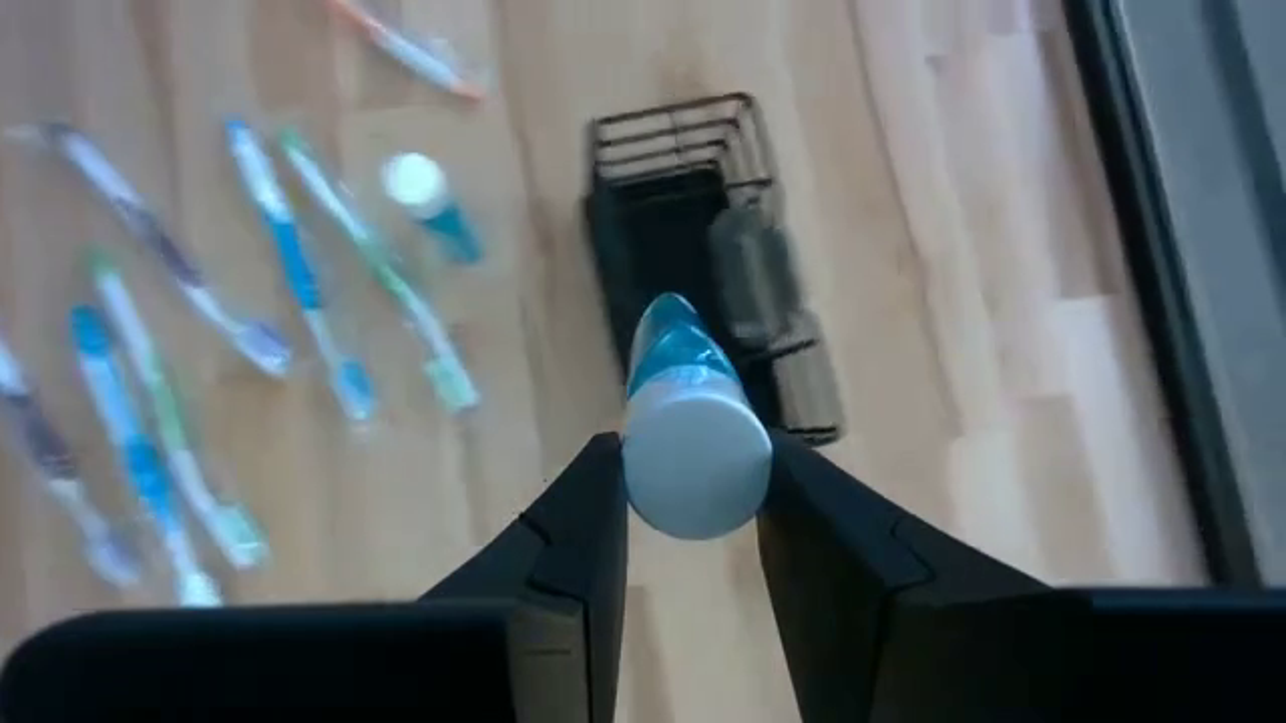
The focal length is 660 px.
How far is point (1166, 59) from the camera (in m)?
0.394
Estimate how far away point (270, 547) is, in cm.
33.9
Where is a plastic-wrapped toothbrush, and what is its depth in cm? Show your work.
Position in the image: (449, 374)
Edges: (295, 131), (469, 406)
Size in the image = sqrt((469 - 295)**2 + (406 - 131)**2) = 325 px
Actual size ~ 18.3 cm
Distance = focal length * actual size / size in the image = 660 * 18.3 / 325 = 37.2 cm
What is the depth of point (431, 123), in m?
0.370
